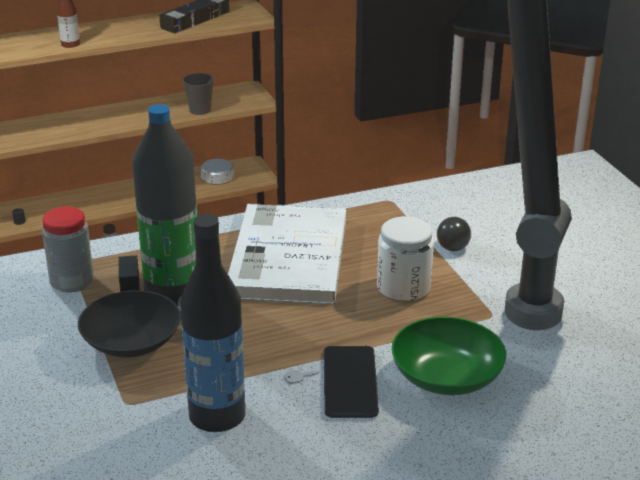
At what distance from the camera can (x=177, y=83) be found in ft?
13.31

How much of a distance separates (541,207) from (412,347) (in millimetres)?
268

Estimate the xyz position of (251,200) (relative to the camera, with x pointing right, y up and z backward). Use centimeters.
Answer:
(-20.0, 11.5, -336.4)

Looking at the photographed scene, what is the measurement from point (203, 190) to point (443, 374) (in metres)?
1.45

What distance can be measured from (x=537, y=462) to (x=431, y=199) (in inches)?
26.36

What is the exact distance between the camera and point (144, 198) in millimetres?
1651

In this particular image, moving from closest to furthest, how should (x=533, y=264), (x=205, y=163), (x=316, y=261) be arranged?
(x=533, y=264) → (x=316, y=261) → (x=205, y=163)

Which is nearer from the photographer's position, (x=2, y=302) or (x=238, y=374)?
(x=238, y=374)

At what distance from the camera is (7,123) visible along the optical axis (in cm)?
277.2

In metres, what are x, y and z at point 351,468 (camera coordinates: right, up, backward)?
(0.040, -0.288, -1.451)

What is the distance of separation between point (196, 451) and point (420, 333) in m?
0.37

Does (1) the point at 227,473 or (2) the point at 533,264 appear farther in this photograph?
(2) the point at 533,264

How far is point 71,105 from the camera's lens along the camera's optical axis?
3.90m

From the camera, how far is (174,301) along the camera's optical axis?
1.74m

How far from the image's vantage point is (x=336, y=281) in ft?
5.79

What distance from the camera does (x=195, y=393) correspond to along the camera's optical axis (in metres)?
1.48

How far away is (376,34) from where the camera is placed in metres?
3.65
